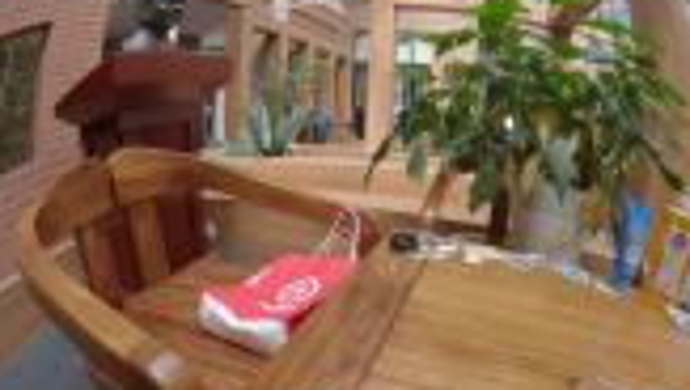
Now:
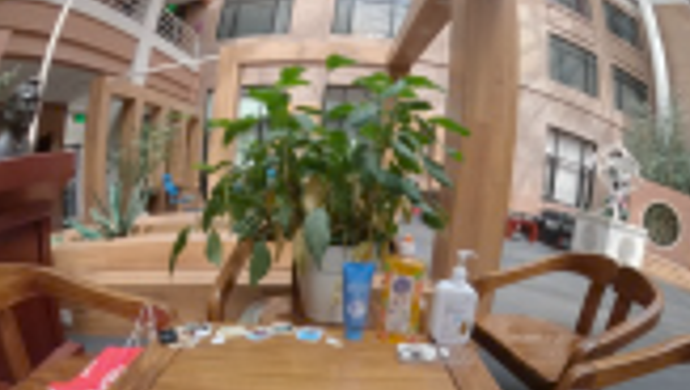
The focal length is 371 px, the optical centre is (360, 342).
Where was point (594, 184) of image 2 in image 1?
out of view
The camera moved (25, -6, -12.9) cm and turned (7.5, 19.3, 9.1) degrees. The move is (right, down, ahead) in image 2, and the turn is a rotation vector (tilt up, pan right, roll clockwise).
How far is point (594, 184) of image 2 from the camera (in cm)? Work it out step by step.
In image 1: out of view, so can't triangulate
Depth by eye ~ 600.1 cm
